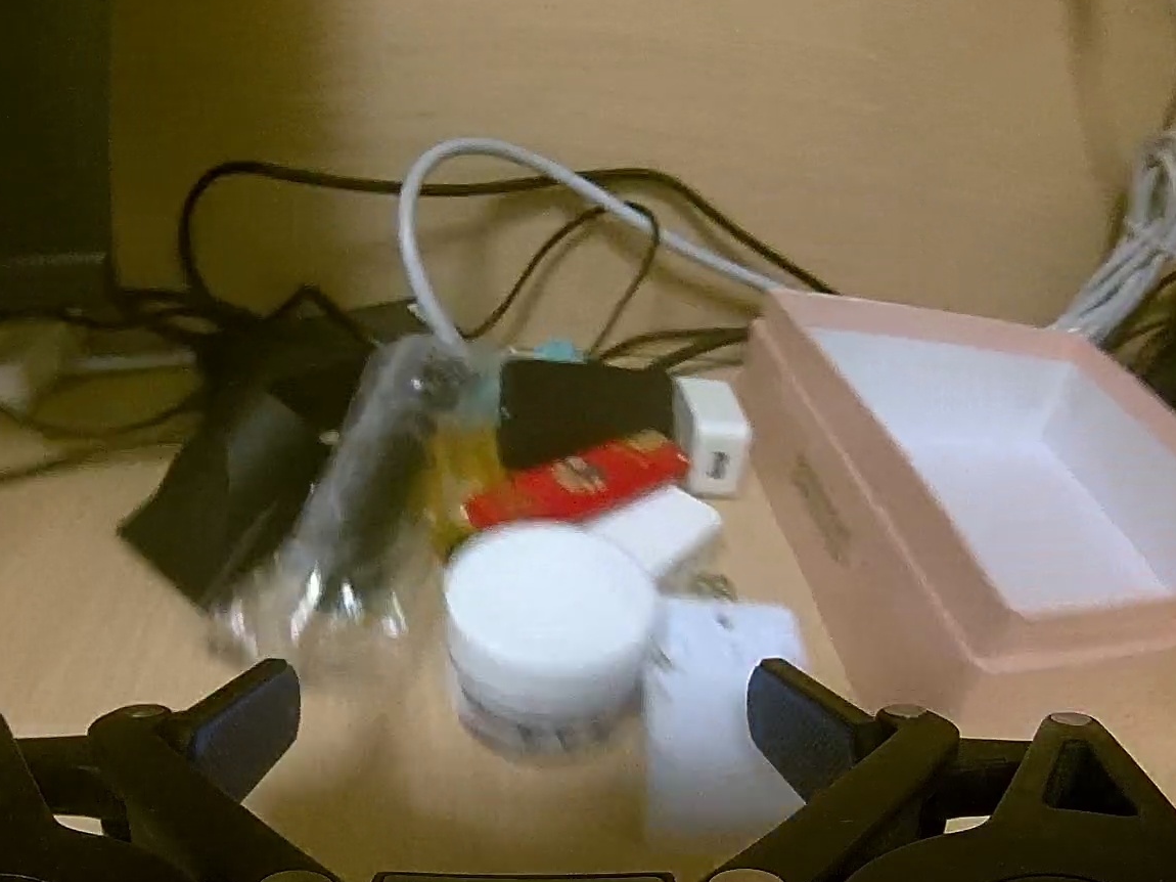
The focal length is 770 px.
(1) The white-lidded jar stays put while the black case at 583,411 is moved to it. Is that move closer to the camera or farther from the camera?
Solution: closer
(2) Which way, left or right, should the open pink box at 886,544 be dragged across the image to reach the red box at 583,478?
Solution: left
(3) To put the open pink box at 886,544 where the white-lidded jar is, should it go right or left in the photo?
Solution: left
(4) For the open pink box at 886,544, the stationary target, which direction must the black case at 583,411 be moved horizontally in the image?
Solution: right
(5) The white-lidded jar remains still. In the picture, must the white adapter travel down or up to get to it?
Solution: down
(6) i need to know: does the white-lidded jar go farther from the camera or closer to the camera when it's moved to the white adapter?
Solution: farther
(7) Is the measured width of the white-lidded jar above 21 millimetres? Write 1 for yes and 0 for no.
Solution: 1
